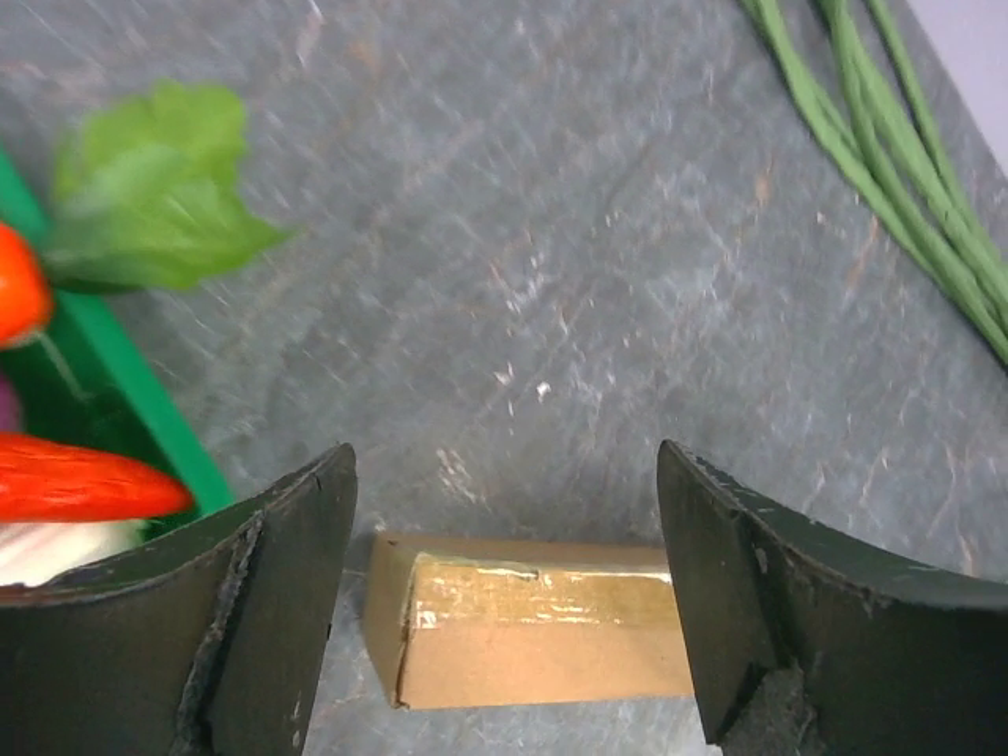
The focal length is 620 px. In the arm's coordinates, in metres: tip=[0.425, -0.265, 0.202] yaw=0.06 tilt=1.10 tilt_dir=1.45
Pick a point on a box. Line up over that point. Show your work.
Box: pixel (474, 622)
Going straight down, the gripper lands at: (389, 484)
Gap right in the picture: about 0.020 m
Gap up in the picture: about -0.053 m
Picture right, in the arm's axes = (cos(yaw), sin(yaw)) = (cos(0.06), sin(0.06)) = (0.998, 0.060)
Picture up, in the arm's axes = (-sin(yaw), cos(yaw)) = (-0.060, 0.998)
Move = gap right * picture right + gap up * picture up = 0.020 * (0.998, 0.060) + (-0.053) * (-0.060, 0.998) = (0.023, -0.052) m
Goal = tip + move = (0.425, -0.265) + (0.023, -0.052) = (0.448, -0.317) m
Length of the move = sqrt(0.023^2 + (-0.052)^2) = 0.057 m
Lined up already (within 0.02 m)? 0.057 >= 0.02, so no
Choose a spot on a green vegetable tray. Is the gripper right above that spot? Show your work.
Green vegetable tray: pixel (117, 410)
Going straight down, the gripper lands at: (389, 484)
Gap right in the picture: about -0.117 m
Gap up in the picture: about 0.028 m
Picture right, in the arm's axes = (cos(yaw), sin(yaw)) = (cos(0.06), sin(0.06)) = (0.998, 0.060)
Picture up, in the arm's axes = (-sin(yaw), cos(yaw)) = (-0.060, 0.998)
Move = gap right * picture right + gap up * picture up = -0.117 * (0.998, 0.060) + 0.028 * (-0.060, 0.998) = (-0.118, 0.021) m
Goal = tip + move = (0.425, -0.265) + (-0.118, 0.021) = (0.307, -0.244) m
Length of the move = sqrt((-0.118)^2 + 0.021^2) = 0.120 m
Lined up (within 0.02 m)? 0.120 >= 0.02, so no
